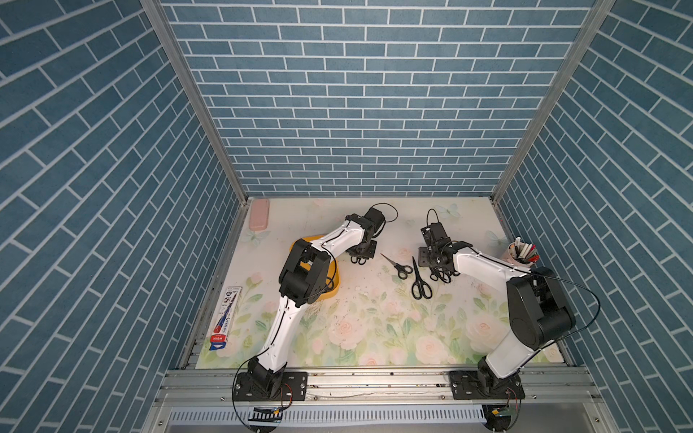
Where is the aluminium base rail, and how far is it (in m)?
(418, 401), 0.732 m
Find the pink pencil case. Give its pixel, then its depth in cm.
(258, 215), 113.6 cm
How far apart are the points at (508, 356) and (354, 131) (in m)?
0.841
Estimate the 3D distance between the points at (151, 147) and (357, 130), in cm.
64.0
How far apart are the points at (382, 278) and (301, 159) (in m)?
0.586
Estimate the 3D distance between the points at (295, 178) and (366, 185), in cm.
32.4
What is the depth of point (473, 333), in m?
0.855
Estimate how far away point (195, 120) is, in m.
0.929
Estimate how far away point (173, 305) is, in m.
0.806
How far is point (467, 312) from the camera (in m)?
0.896
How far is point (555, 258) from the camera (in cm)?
90.3
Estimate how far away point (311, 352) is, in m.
0.815
